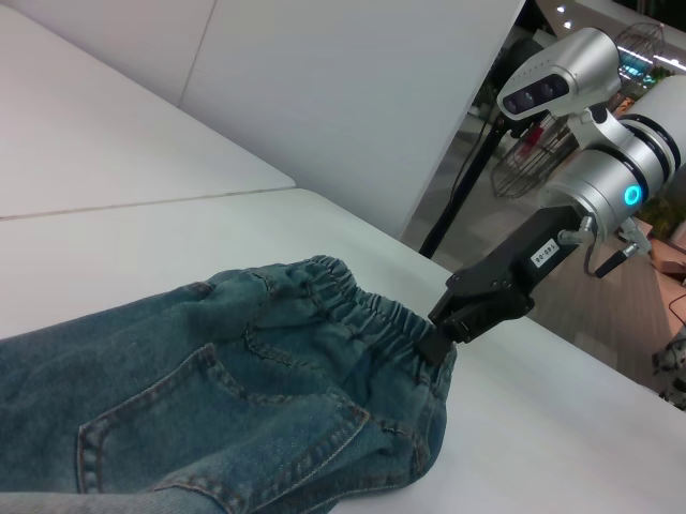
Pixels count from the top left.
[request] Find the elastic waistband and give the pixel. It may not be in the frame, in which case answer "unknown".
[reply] 355,311
